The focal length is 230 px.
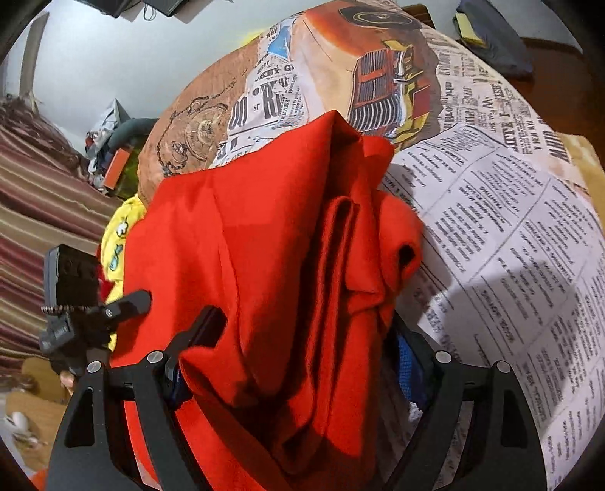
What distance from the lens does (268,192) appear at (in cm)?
7.3

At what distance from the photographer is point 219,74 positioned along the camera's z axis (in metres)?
0.432

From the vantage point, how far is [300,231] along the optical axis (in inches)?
2.69

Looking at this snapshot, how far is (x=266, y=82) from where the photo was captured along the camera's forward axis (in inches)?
10.70

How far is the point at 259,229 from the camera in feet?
0.230

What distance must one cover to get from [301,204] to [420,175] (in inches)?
3.79

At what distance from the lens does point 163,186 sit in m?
0.224

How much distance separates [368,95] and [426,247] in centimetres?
20.5

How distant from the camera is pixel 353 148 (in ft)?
0.273

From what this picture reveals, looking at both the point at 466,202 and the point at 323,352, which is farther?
the point at 466,202

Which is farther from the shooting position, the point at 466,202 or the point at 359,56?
the point at 359,56

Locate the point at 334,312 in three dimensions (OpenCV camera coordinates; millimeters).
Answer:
(12, 20, 71)

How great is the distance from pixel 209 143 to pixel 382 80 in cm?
37.2

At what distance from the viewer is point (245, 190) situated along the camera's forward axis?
8.0cm

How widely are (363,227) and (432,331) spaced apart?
0.205 ft

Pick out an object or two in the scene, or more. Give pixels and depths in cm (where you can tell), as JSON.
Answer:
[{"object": "yellow cloth", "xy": [121, 234], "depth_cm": 47.9}, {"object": "bed", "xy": [510, 227]}]

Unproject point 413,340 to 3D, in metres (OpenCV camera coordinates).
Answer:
(0.046, 0.036, 0.077)

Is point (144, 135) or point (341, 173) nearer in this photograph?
point (341, 173)
